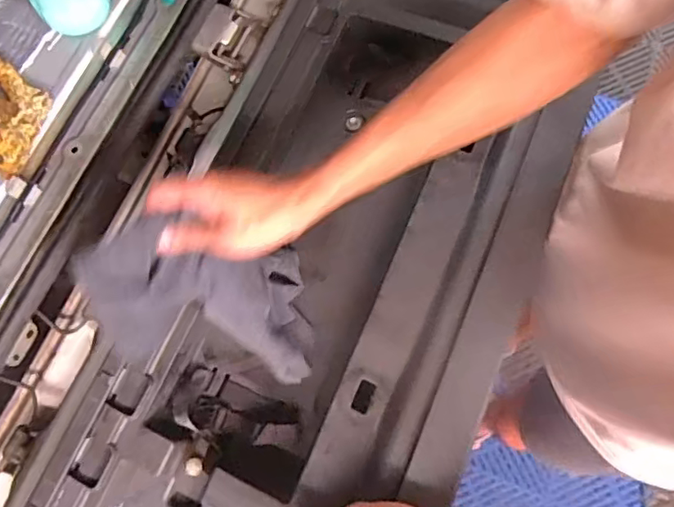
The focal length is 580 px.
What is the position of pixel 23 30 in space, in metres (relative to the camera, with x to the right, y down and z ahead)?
(-0.372, -0.263, 0.632)

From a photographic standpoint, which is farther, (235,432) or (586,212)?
(235,432)

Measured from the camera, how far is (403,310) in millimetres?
569

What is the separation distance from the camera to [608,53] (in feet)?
1.393

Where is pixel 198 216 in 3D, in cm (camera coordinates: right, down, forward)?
(-11.2, -3.0, 45.8)

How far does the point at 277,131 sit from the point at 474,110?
0.821 feet

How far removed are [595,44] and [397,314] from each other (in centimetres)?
28.4

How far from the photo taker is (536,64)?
0.428 m

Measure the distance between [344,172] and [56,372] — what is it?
39.5 centimetres

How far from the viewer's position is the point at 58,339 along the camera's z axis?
24.29 inches

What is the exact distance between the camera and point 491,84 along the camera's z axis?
43.7 centimetres

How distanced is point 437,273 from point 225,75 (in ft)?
1.133

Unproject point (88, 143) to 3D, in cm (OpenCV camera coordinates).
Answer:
(-27.3, -12.0, 60.3)

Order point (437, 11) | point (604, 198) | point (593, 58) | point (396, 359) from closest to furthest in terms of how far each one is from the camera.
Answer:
point (593, 58), point (604, 198), point (396, 359), point (437, 11)

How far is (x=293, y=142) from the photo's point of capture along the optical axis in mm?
637

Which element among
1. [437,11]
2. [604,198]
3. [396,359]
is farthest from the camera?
[437,11]

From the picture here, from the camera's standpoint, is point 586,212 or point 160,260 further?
point 586,212

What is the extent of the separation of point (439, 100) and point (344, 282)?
0.273 meters

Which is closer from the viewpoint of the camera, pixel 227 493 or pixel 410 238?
pixel 227 493

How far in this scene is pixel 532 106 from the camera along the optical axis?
1.482 ft

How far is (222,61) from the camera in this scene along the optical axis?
2.213ft

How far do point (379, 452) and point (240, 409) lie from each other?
0.481ft

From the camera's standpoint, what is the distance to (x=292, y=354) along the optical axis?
21.33 inches
